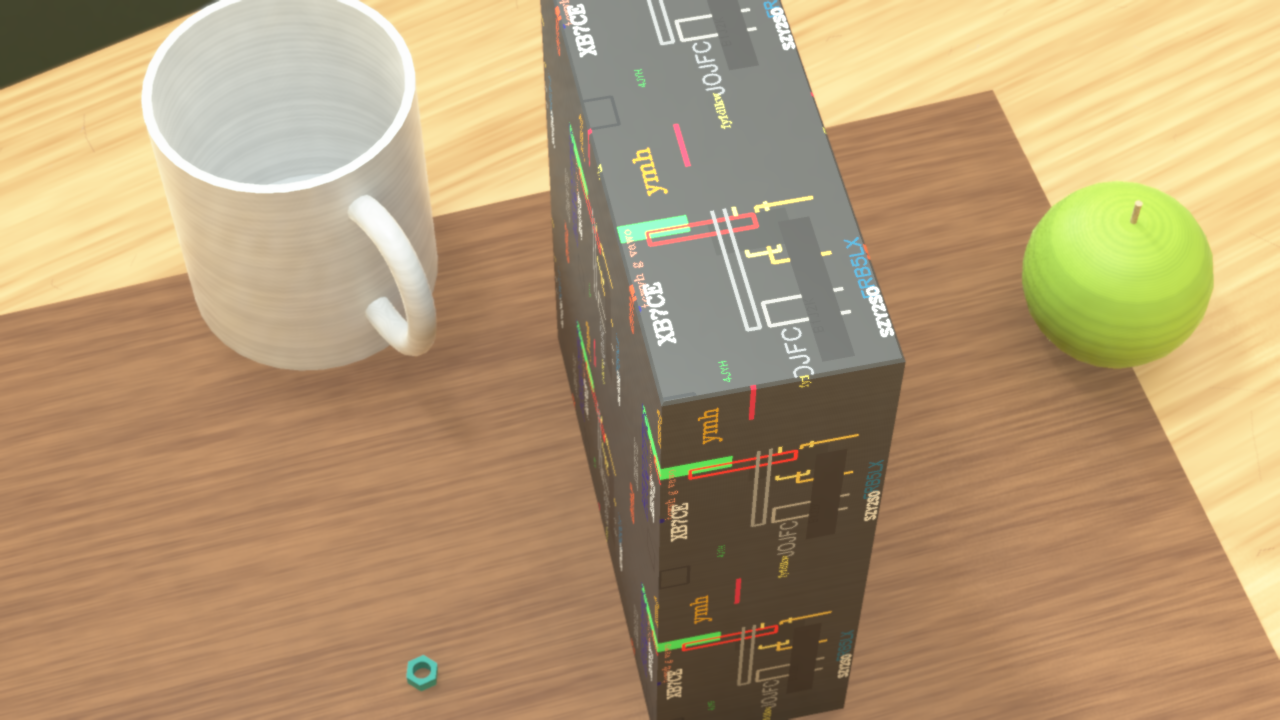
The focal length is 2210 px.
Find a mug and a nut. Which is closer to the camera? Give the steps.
Mug: at (288, 127), depth ≈ 82.4 cm
Nut: at (420, 665), depth ≈ 73.4 cm
Depths: 73.4 < 82.4
Answer: nut
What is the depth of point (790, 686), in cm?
70.4
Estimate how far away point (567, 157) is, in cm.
66.6
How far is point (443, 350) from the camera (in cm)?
80.8
